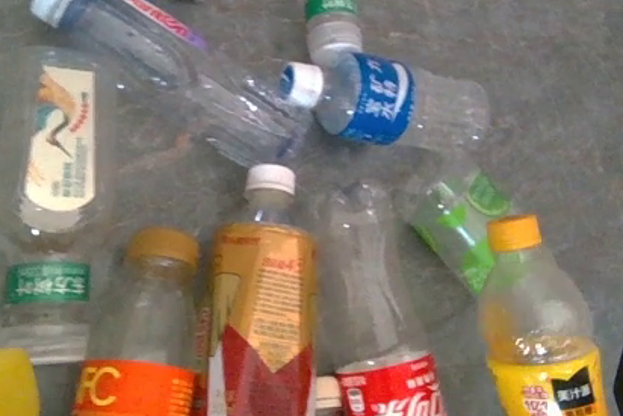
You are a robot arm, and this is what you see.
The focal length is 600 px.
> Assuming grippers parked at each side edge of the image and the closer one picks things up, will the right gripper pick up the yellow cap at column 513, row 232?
Yes
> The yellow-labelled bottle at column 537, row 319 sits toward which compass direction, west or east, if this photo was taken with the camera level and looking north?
East
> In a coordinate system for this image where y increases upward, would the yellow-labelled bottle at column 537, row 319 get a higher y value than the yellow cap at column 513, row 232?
No
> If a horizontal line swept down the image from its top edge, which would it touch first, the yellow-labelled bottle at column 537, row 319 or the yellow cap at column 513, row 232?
The yellow cap
